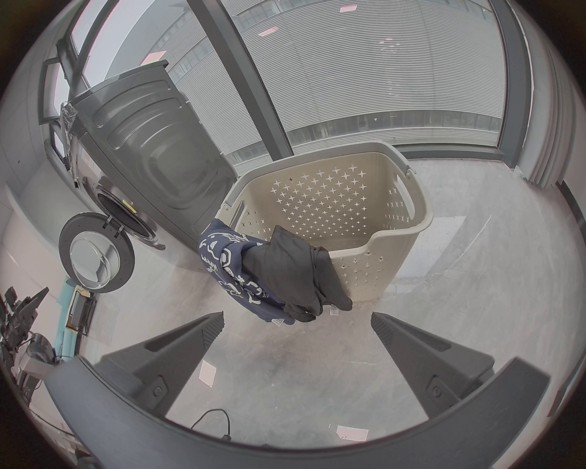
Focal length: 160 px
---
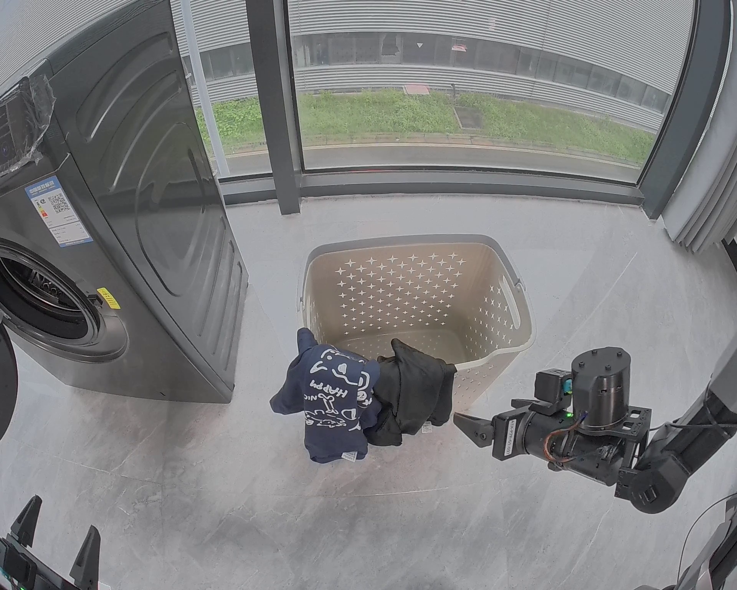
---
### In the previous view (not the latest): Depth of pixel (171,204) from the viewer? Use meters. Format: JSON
{"value_m": 0.404}

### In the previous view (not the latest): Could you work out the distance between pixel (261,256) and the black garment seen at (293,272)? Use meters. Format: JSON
{"value_m": 0.054}

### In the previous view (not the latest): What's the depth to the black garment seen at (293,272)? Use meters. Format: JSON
{"value_m": 0.221}

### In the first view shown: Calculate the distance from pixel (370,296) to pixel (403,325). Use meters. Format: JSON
{"value_m": 0.363}

